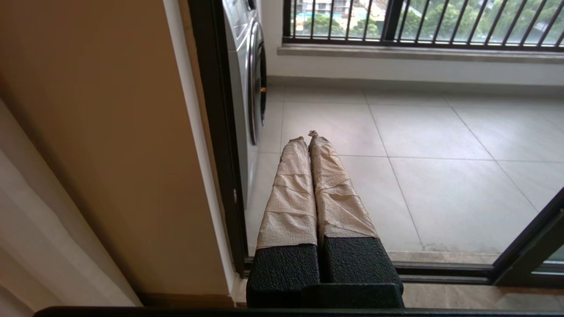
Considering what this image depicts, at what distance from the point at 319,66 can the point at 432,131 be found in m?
0.95

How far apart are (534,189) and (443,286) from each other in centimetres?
89.2

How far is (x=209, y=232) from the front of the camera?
75.6cm

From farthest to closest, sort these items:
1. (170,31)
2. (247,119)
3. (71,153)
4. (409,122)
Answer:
(409,122)
(247,119)
(71,153)
(170,31)

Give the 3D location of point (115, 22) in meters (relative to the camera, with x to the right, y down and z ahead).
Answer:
(-0.248, -0.207, 0.422)

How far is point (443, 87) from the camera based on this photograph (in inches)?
87.61

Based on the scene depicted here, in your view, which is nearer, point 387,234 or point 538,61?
point 387,234

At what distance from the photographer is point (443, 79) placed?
87.49 inches

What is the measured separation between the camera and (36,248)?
62.8 centimetres

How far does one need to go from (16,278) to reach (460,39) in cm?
271.8

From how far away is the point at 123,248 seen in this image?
2.830 feet

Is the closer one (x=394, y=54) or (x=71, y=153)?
(x=71, y=153)

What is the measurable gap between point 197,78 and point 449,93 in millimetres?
2166

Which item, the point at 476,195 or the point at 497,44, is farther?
the point at 497,44

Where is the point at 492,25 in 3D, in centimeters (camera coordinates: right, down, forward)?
(152.6, -99.4, 206.0)

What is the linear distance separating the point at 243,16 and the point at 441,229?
1194mm

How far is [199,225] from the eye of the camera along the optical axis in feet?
2.43

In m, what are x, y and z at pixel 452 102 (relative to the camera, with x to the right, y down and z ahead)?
(1.226, -0.429, 2.060)

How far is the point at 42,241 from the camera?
0.64m

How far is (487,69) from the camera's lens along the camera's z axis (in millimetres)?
2143

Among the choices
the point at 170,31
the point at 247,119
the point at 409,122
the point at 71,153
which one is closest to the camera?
the point at 170,31

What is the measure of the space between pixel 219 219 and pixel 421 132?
1.50 metres

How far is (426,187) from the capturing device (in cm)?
146.7
